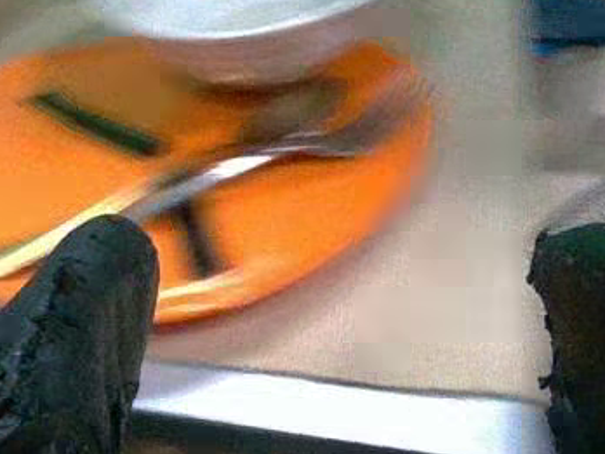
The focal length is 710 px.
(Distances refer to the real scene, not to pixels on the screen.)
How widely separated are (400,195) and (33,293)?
8.44 inches

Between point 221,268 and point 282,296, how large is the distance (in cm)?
2.3

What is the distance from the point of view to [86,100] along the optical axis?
1.149ft

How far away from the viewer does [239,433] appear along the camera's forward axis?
0.711ft

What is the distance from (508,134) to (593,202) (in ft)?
1.236

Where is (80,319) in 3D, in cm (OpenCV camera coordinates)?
(-2.3, 1.0, 7.4)

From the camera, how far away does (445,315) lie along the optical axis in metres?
0.234

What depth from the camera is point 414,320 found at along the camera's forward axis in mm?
233

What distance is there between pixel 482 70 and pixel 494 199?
0.106 meters

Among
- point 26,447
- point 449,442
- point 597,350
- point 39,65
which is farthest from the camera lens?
point 39,65

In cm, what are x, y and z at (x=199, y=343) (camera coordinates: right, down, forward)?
(-3.4, 3.8, 23.4)

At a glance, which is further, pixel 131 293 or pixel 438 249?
pixel 438 249

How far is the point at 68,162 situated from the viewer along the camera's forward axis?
310mm

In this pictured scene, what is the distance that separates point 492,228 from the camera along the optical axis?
10.41 inches

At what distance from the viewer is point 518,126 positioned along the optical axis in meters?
0.317

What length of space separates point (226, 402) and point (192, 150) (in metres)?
0.126

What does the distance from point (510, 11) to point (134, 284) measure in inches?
14.69

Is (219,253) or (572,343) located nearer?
(572,343)

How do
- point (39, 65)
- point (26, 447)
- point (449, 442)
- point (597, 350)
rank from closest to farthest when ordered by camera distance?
point (26, 447) → point (597, 350) → point (449, 442) → point (39, 65)

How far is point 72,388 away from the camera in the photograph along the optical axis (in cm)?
6.7

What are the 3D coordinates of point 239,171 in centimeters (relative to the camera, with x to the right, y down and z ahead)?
(-2.5, -2.2, 27.9)

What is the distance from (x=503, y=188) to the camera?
28.2 centimetres

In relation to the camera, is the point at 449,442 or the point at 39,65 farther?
the point at 39,65
